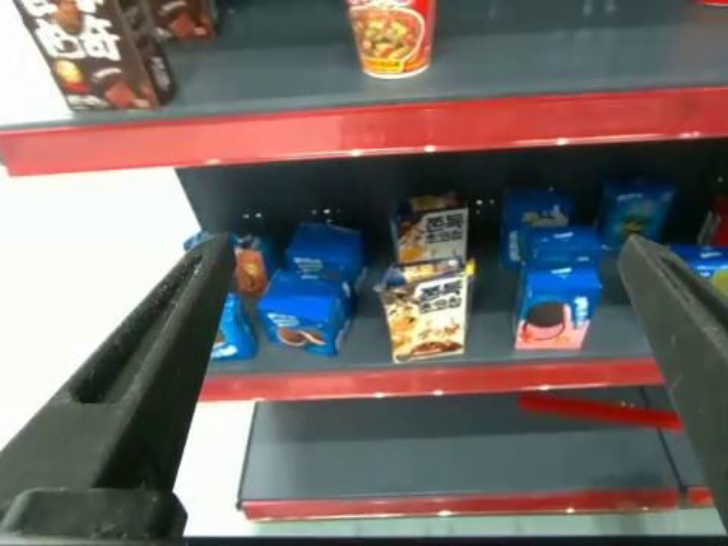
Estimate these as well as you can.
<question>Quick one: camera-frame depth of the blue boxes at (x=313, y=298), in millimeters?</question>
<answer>713 mm.</answer>
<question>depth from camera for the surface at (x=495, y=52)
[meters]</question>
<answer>0.467 m.</answer>
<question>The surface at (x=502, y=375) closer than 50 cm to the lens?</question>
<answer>Nope.</answer>
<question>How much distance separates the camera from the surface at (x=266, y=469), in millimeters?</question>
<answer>1046 mm.</answer>
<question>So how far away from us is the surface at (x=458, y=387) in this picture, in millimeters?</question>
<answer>735 mm.</answer>
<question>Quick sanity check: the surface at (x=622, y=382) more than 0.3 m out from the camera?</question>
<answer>Yep.</answer>
